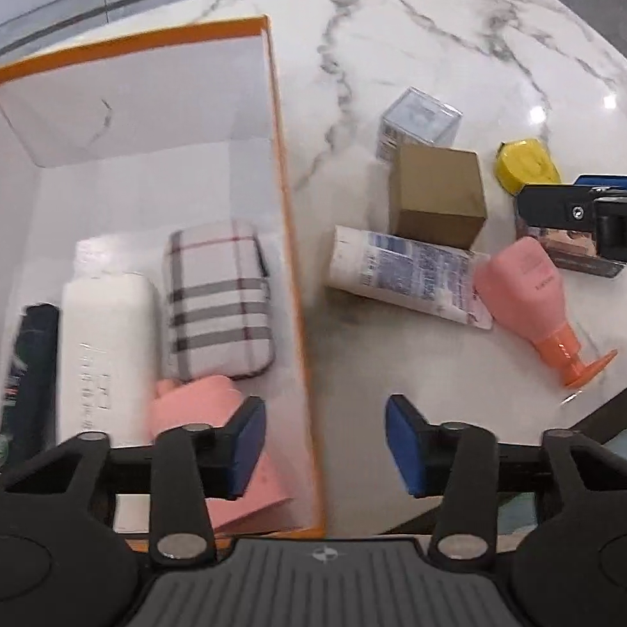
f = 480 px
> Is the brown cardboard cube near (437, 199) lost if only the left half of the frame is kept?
yes
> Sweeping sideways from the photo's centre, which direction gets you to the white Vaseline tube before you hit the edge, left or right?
right
